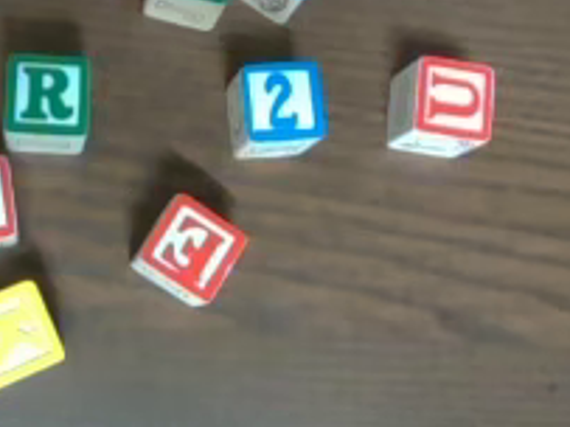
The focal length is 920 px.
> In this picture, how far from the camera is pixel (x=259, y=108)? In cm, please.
33.9 cm
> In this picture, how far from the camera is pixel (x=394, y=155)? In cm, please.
38.4 cm
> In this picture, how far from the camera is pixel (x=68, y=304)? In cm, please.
33.9 cm
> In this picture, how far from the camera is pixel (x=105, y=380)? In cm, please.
33.9 cm
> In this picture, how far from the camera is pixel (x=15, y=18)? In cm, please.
34.9 cm
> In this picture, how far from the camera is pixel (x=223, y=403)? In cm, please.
35.0 cm
